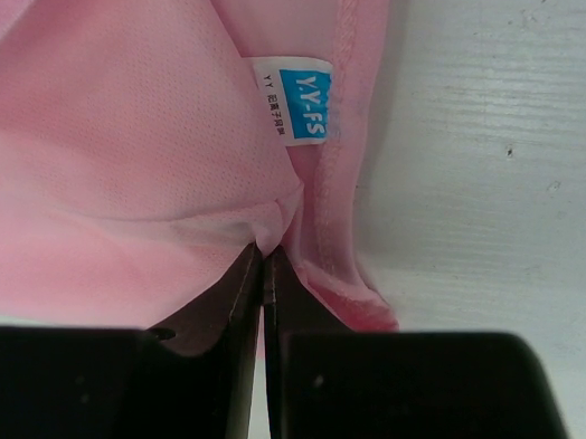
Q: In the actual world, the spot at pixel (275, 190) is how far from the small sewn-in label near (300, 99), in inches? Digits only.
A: 1.1
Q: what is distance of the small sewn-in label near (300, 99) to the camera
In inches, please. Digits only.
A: 4.5
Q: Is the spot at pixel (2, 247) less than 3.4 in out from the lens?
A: Nope
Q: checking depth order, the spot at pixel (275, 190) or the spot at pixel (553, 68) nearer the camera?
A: spot at pixel (553, 68)
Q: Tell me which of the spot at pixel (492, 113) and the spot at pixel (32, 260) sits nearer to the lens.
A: spot at pixel (492, 113)
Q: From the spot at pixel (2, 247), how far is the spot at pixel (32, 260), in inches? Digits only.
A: 0.5
